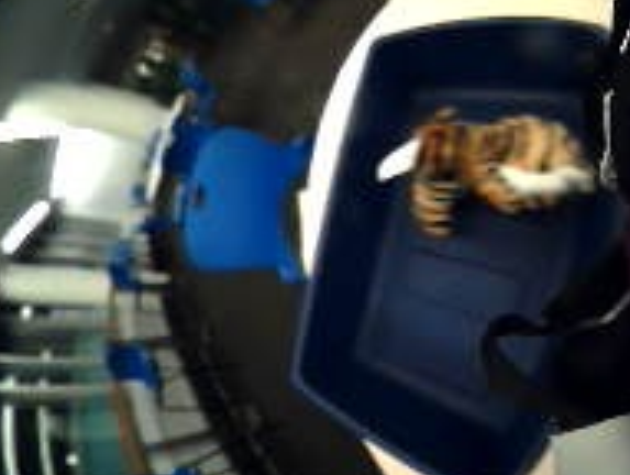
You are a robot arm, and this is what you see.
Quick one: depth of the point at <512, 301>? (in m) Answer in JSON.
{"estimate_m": 0.203}
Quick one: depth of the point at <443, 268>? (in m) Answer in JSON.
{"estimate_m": 0.259}
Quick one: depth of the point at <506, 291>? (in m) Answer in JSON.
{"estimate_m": 0.208}
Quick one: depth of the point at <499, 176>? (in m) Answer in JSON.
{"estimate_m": 0.165}
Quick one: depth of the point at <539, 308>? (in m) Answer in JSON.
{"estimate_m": 0.183}
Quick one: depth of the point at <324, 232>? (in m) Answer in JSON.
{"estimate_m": 0.264}
